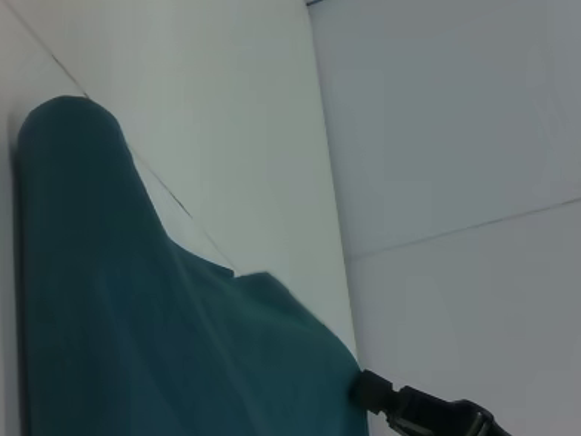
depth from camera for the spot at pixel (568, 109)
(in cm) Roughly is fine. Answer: ~101 cm.
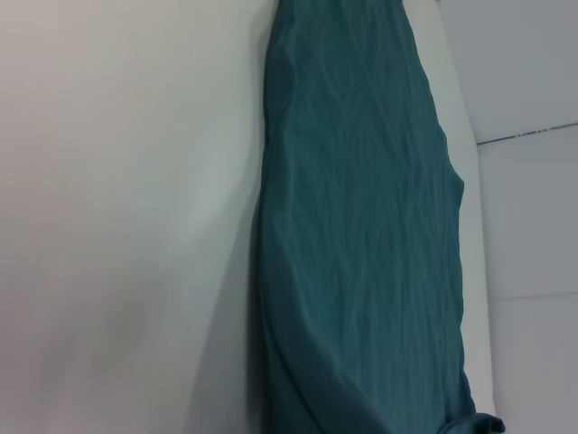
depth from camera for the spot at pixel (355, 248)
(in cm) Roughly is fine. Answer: ~39 cm.
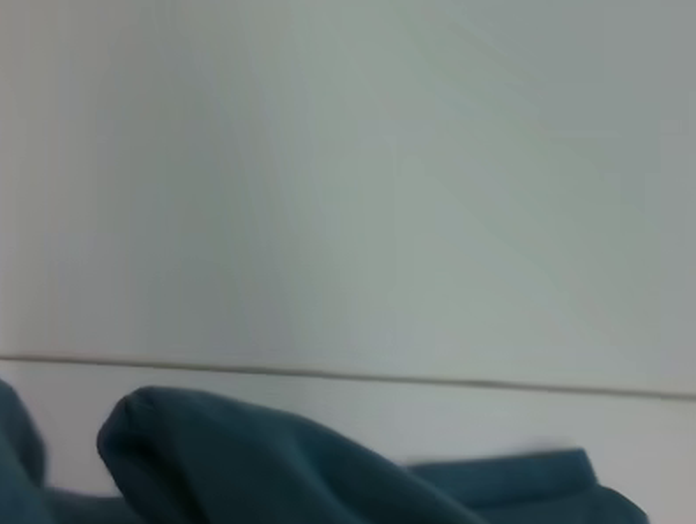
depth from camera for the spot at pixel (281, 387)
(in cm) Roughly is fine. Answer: ~47 cm.
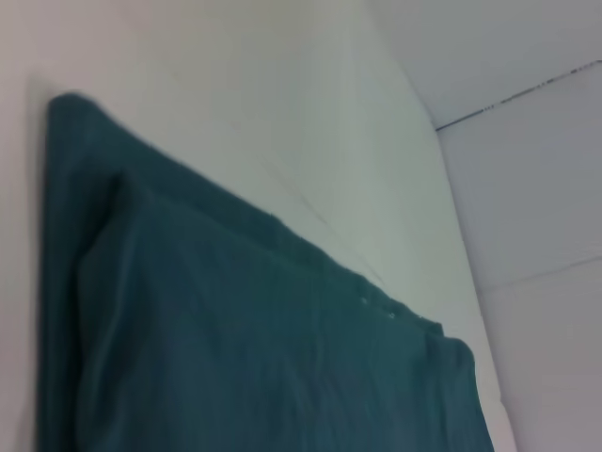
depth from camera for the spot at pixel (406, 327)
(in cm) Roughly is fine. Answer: ~56 cm.
